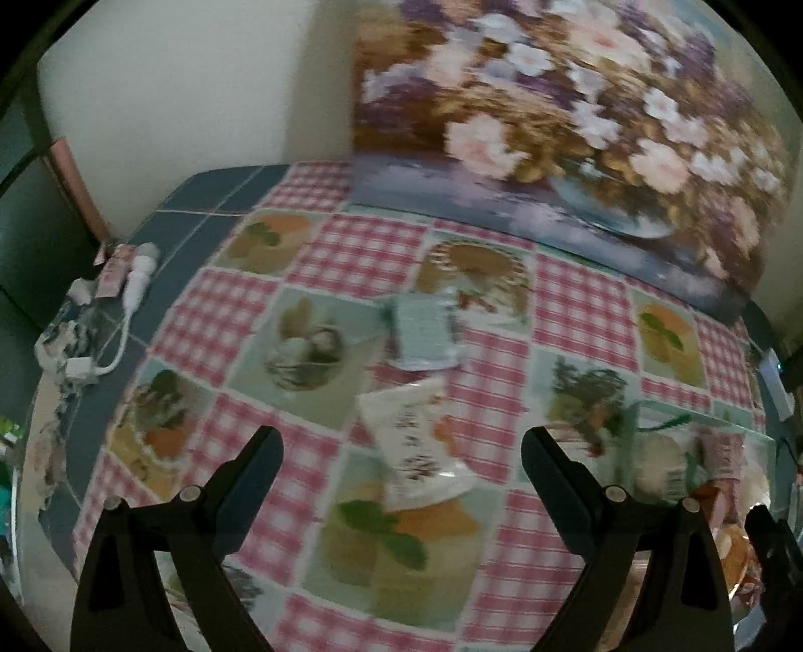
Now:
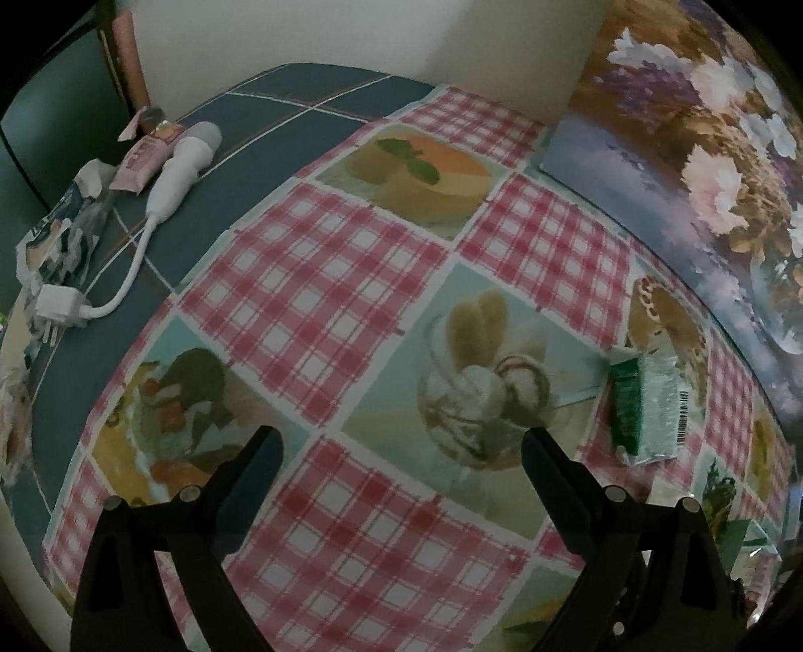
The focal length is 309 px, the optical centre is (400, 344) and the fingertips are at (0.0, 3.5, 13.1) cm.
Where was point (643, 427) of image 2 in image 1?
[403, 340]
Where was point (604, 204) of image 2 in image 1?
[406, 206]
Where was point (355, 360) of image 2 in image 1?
[233, 352]
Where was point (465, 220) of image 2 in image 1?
[290, 261]
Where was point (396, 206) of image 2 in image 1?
[254, 267]
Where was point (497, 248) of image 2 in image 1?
[309, 270]
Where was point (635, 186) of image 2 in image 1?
[418, 182]
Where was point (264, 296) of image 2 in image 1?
[191, 335]
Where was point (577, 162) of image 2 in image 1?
[371, 186]
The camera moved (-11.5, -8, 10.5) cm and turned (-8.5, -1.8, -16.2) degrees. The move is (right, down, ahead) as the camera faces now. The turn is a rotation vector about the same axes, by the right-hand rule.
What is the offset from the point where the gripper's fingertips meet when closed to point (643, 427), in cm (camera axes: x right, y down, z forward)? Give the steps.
Same point in image 1: (403, 340)
Lens distortion: too large to triangulate
Depth ≈ 12.1 cm
Right of the camera ≈ 12.8 cm
Down from the camera ≈ 4.4 cm
From the fingertips = (right, down, depth) - fingertips = (12.8, 4.4, 12.1) - (0.0, 3.5, 13.1) = (12.8, 0.9, -1.0) cm
Between the fingers? no
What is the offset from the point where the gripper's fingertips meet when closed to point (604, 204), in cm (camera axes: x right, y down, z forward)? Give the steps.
Same point in image 1: (406, 206)
Lens distortion: too large to triangulate
Depth ≈ 21.0 cm
Right of the camera ≈ 18.1 cm
Down from the camera ≈ -12.4 cm
From the fingertips = (right, down, depth) - fingertips = (18.1, -12.4, 21.0) - (0.0, 3.5, 13.1) = (18.1, -15.9, 7.9) cm
Between the fingers? no
